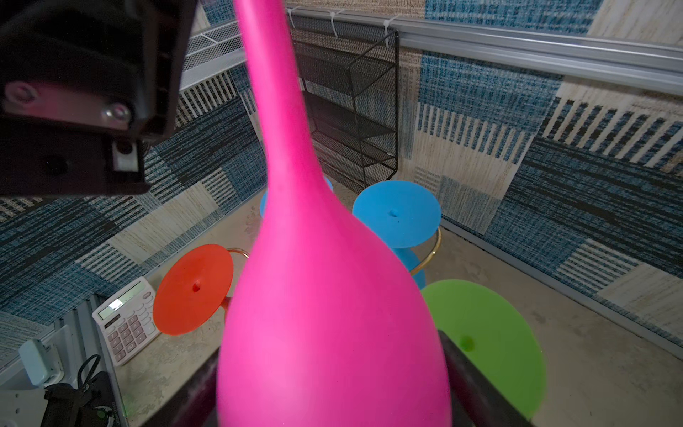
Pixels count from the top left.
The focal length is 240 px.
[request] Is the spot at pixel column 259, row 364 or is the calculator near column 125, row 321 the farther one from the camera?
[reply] calculator near column 125, row 321
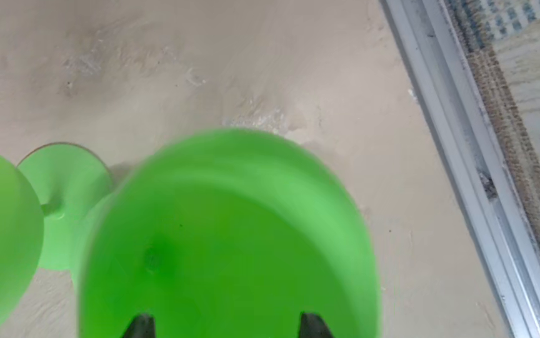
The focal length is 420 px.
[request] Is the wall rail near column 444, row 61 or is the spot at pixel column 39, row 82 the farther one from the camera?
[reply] wall rail near column 444, row 61
